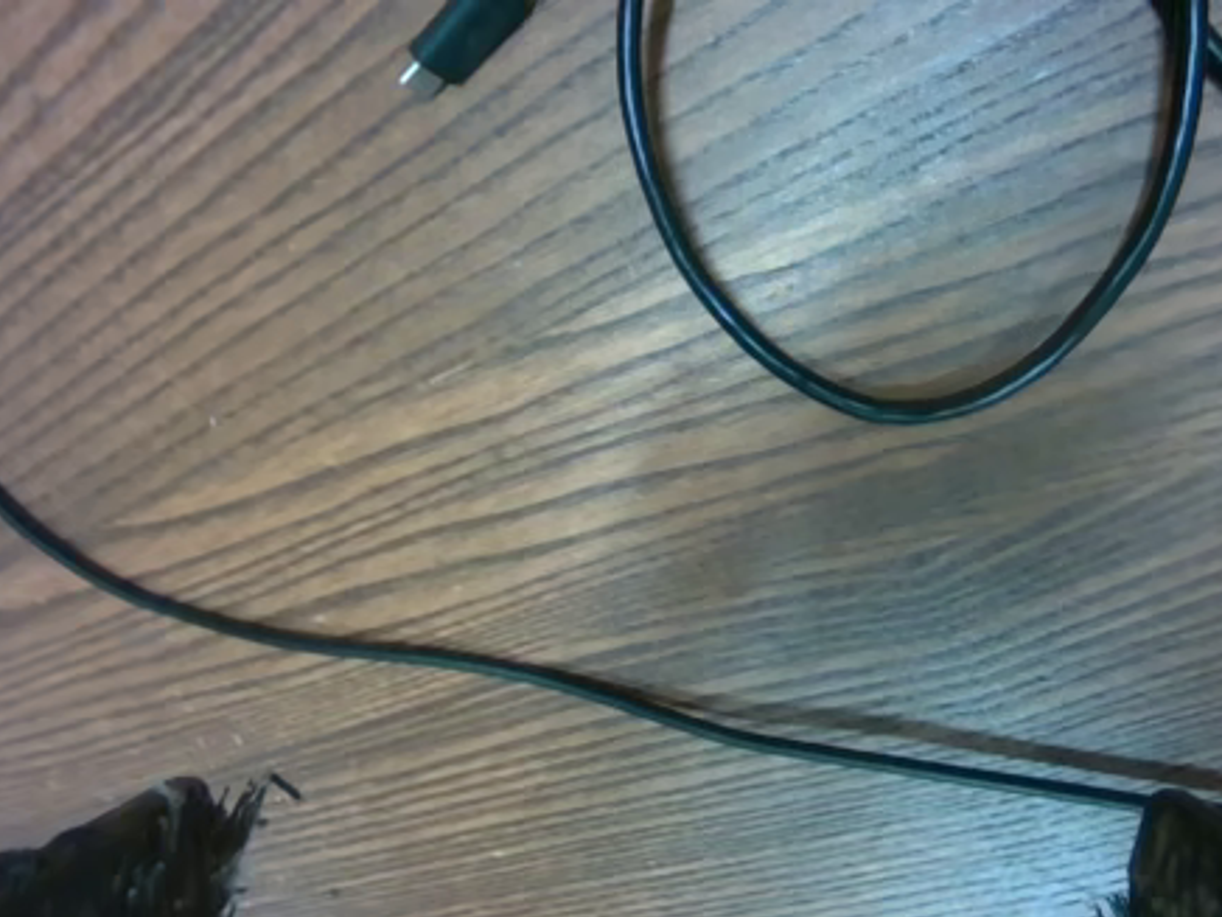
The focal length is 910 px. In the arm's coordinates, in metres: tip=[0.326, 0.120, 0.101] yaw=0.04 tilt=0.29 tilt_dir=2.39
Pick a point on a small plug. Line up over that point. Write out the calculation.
Small plug: at (444, 60)
Spot straight below the gripper: (802, 553)
Offset right in the picture ≈ -0.077 m
Offset up in the picture ≈ 0.103 m
Picture right, in the arm's axes = (cos(yaw), sin(yaw)) = (cos(0.04), sin(0.04)) = (0.999, 0.040)
Picture up, in the arm's axes = (-sin(yaw), cos(yaw)) = (-0.040, 0.999)
Move = offset right × picture right + offset up × picture up = -0.077 × (0.999, 0.040) + 0.103 × (-0.040, 0.999) = (-0.081, 0.100) m
Target = tip + move = (0.326, 0.120) + (-0.081, 0.100) = (0.245, 0.220) m
Distance to move = √((-0.081)² + 0.100²) = 0.129 m
Lined up before the move (within 0.02 m)? 0.129 ≥ 0.02, so no
